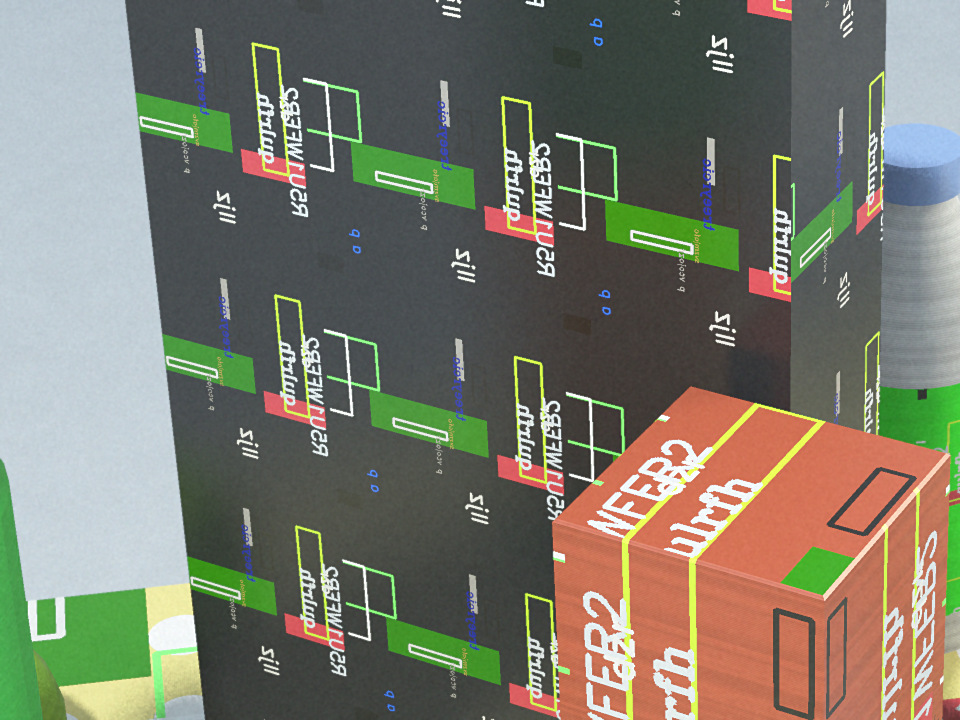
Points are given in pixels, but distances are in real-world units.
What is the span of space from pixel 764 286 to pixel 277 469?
183mm

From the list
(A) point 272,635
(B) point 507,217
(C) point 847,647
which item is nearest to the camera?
(C) point 847,647

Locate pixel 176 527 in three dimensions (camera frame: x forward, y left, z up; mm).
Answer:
(2635, 246, -136)

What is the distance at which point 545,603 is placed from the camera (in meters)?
0.899

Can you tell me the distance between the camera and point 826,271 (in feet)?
2.699

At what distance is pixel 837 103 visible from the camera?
80.4cm

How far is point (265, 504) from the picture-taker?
93.8 centimetres

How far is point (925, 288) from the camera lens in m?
0.992

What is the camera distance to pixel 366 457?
908 mm

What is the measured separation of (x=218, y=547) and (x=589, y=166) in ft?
0.661

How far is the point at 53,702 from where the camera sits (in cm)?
97.3

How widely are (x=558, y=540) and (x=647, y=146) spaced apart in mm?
104

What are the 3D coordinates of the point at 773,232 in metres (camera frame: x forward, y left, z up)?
(0.799, -0.072, 0.031)

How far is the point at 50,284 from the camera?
2997 mm

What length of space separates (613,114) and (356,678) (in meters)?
0.223

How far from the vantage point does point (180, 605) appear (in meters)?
1.099

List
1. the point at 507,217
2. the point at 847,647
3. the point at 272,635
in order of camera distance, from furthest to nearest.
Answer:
the point at 272,635, the point at 507,217, the point at 847,647

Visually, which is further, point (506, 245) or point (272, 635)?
point (272, 635)

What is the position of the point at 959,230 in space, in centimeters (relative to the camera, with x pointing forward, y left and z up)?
(99.6, -14.7, 4.0)

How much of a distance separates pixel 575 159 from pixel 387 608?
0.566 feet

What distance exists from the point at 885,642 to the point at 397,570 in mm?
188

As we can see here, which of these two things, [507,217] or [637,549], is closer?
[637,549]
